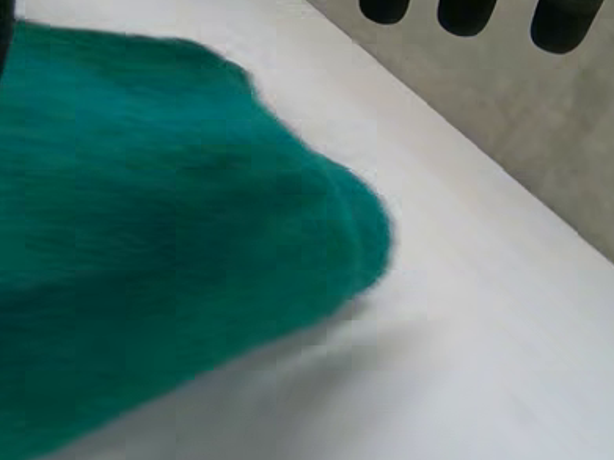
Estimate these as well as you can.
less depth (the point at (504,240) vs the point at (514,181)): The point at (504,240)
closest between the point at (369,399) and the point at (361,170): The point at (369,399)
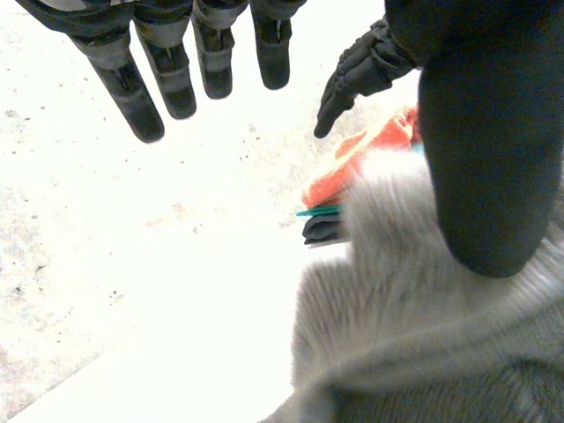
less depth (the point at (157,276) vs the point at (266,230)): The point at (157,276)
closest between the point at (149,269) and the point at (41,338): The point at (41,338)
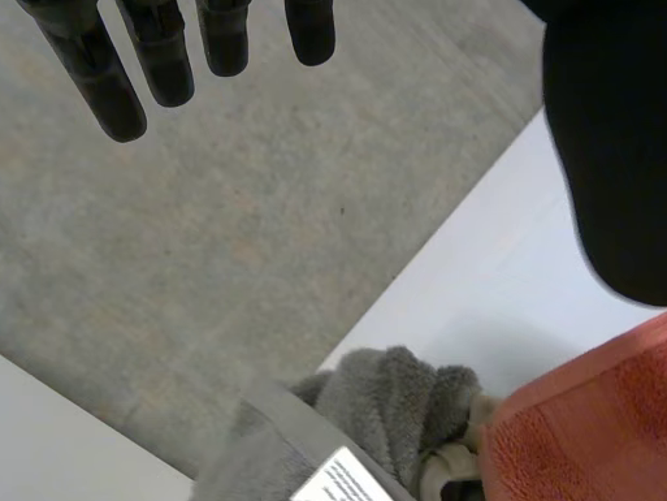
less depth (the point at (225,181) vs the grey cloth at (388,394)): The grey cloth at (388,394)
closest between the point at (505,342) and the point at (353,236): The point at (505,342)
